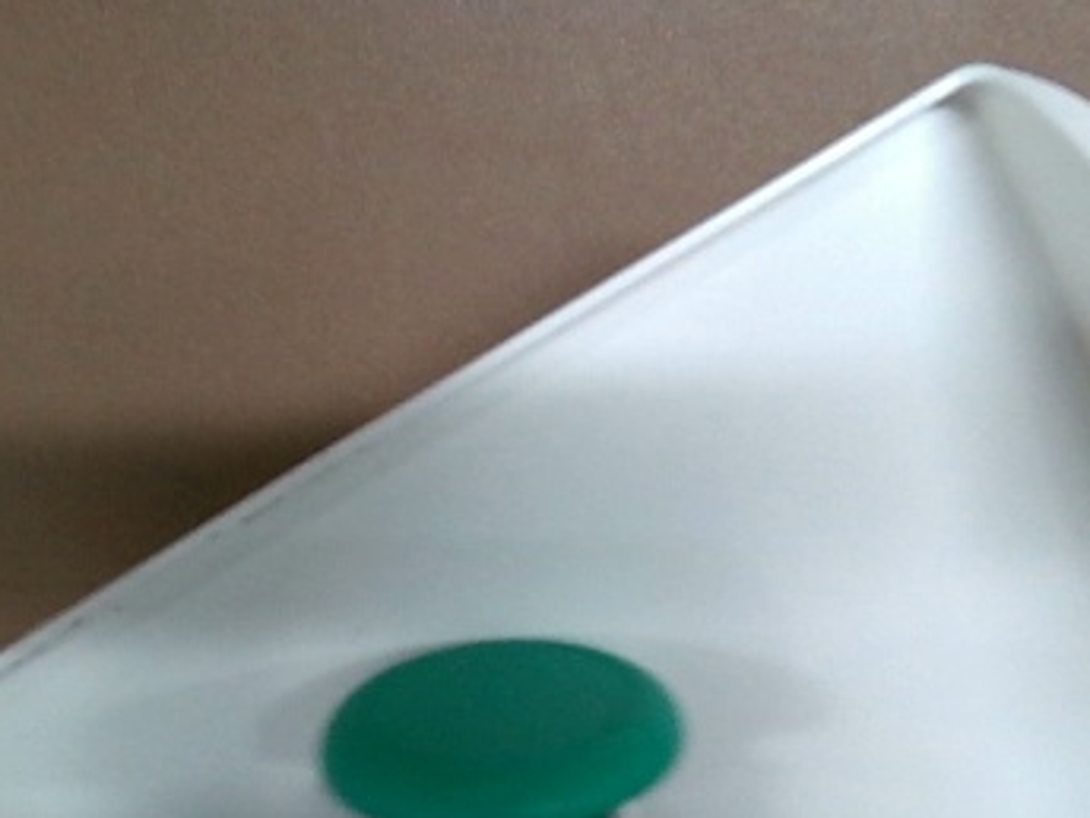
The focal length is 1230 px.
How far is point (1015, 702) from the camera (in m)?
0.163
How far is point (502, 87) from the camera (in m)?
0.211
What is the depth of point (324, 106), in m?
0.210
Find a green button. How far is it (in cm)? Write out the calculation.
Location: (495, 756)
Edges: (324, 754), (676, 754)
Span in pixels = 676 - 324 = 352 px
Physical span: about 4.0 cm
Depth = focal length * physical span / span in pixels = 1230 * 4.0 / 352 = 14.0 cm
